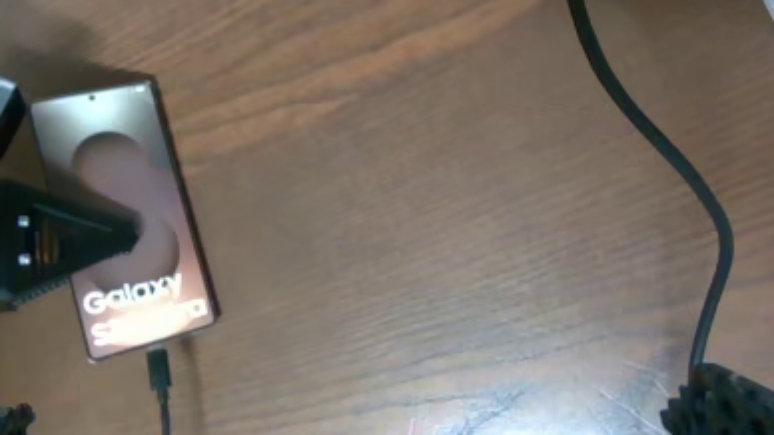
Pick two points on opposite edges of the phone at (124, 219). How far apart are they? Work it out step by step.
Actual size ≈ 16.6 cm
Opposite edges: (93, 92), (155, 342)
Size in pixels = √((155 - 93)² + (342 - 92)²) = 258 px
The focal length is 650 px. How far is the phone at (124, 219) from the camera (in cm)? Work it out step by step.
Distance = focal length · actual size / size in pixels = 650 · 16.6 / 258 = 41.8 cm
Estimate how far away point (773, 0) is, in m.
0.294
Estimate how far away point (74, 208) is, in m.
0.370
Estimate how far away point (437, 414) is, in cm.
35.3
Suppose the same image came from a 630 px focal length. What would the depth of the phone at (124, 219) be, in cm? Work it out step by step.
Distance = focal length · actual size / size in pixels = 630 · 16.6 / 258 = 40.5 cm
